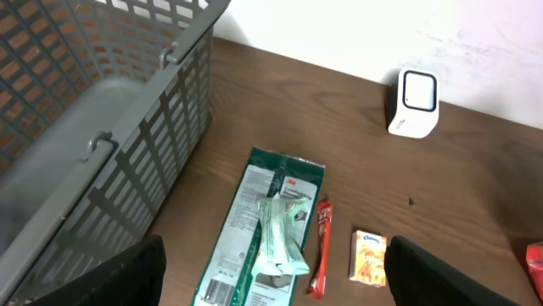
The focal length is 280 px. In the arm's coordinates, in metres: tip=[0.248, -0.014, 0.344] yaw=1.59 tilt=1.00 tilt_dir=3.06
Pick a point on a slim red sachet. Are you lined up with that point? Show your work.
Slim red sachet: pixel (316, 290)
Spot straight below the gripper: (234, 301)
Gap right in the picture ≈ 0.117 m
Gap up in the picture ≈ 0.015 m
Picture right, in the arm's axes = (cos(yaw), sin(yaw)) = (cos(1.59), sin(1.59)) = (-0.019, 1.000)
Picture up, in the arm's axes = (-sin(yaw), cos(yaw)) = (-1.000, -0.019)
Move = gap right × picture right + gap up × picture up = 0.117 × (-0.019, 1.000) + 0.015 × (-1.000, -0.019) = (-0.017, 0.117) m
Goal = tip + move = (0.248, -0.014) + (-0.017, 0.117) = (0.231, 0.103) m
Distance to move = √((-0.017)² + 0.117²) = 0.118 m
Lined up (within 0.02 m)? 0.118 ≥ 0.02, so no
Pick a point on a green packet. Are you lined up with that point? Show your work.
Green packet: pixel (280, 173)
Spot straight below the gripper: (234, 301)
Gap right in the picture ≈ 0.067 m
Gap up in the picture ≈ 0.204 m
Picture right, in the arm's axes = (cos(yaw), sin(yaw)) = (cos(1.59), sin(1.59)) = (-0.019, 1.000)
Picture up, in the arm's axes = (-sin(yaw), cos(yaw)) = (-1.000, -0.019)
Move = gap right × picture right + gap up × picture up = 0.067 × (-0.019, 1.000) + 0.204 × (-1.000, -0.019) = (-0.205, 0.063) m
Goal = tip + move = (0.248, -0.014) + (-0.205, 0.063) = (0.043, 0.049) m
Distance to move = √((-0.205)² + 0.063²) = 0.214 m
Lined up (within 0.02 m)? 0.214 ≥ 0.02, so no
